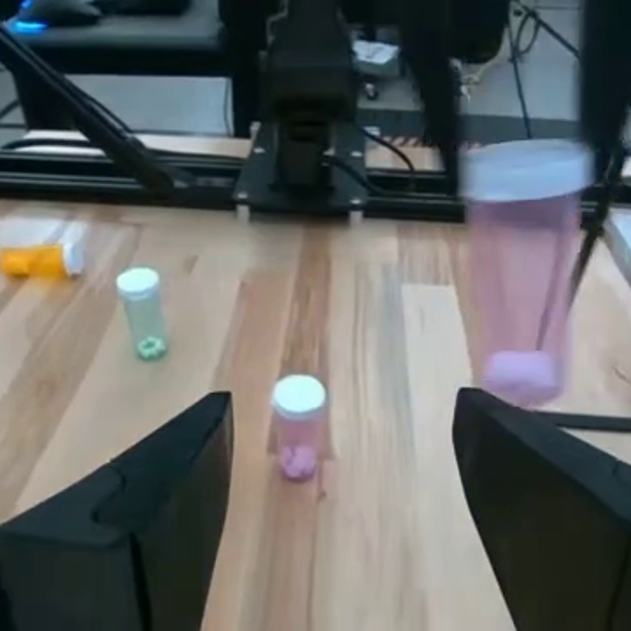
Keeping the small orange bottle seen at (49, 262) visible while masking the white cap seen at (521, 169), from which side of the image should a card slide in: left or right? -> right
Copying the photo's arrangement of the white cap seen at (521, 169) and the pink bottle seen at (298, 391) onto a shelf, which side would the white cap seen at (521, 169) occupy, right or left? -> right
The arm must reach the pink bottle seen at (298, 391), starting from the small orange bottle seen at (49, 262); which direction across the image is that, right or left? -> right
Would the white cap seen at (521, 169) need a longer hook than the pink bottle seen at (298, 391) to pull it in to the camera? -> no
